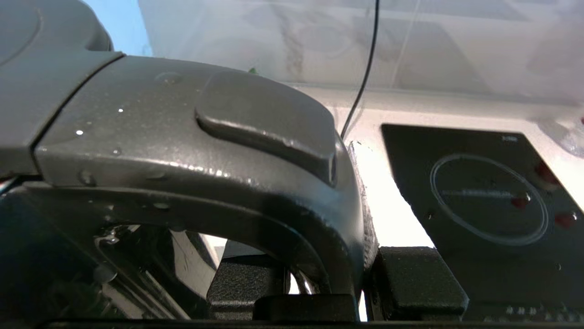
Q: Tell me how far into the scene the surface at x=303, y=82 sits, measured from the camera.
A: 65.2 cm
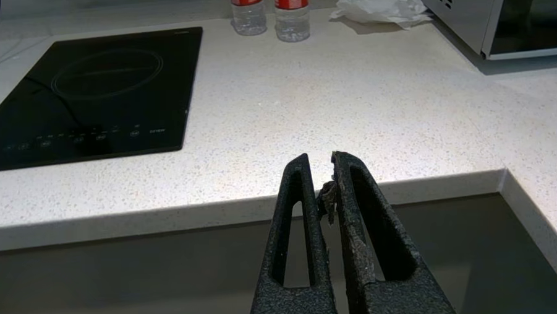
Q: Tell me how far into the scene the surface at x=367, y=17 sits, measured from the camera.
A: 81.4 cm
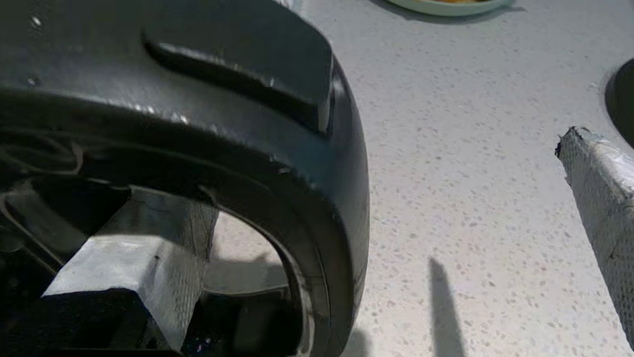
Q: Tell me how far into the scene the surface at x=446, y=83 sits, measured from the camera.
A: 37.3 cm
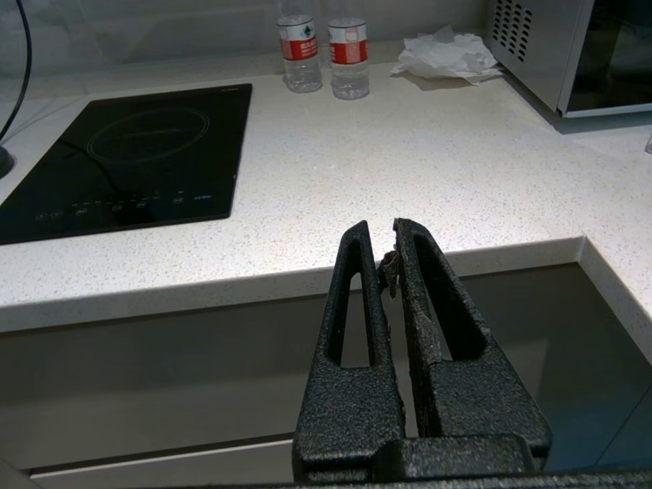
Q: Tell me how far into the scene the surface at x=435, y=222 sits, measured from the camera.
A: 50.0 cm
